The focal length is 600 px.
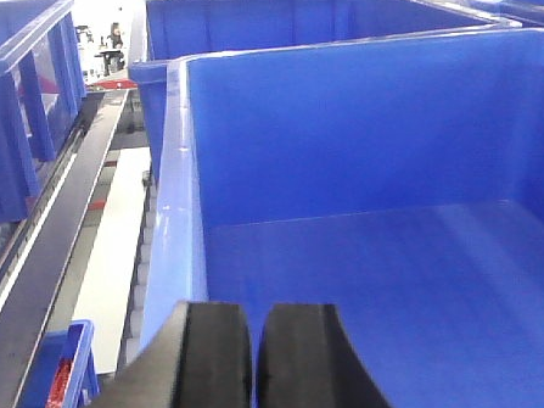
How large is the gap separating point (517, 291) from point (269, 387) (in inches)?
16.30

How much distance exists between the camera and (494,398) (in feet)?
1.219

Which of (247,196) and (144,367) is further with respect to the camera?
(247,196)

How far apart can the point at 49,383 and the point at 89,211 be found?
0.273 m

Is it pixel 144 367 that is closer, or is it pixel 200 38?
pixel 144 367

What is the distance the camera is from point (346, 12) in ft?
3.179

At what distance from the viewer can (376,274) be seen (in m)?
0.491

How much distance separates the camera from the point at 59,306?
47.7 centimetres

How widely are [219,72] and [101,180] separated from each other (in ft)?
0.917

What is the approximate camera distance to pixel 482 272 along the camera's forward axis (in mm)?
487

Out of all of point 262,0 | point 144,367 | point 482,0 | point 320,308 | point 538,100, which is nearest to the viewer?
point 144,367

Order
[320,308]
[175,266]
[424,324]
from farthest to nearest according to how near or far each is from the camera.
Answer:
1. [424,324]
2. [175,266]
3. [320,308]

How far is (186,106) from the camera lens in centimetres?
39.5

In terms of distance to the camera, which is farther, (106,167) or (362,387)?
(106,167)

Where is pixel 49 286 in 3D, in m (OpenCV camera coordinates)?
(-0.187, 0.070, 0.496)

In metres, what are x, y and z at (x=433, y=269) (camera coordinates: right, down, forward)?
(0.130, 0.053, 0.493)

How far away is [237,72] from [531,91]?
25.4cm

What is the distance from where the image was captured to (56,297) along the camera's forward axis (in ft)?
1.556

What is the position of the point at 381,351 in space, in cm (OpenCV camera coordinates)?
(7.4, 9.9, 41.1)

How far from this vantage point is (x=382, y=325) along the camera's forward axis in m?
0.434

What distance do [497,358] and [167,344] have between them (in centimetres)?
35.1

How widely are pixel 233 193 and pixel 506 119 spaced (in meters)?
0.254

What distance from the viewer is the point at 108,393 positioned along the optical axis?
0.084 meters
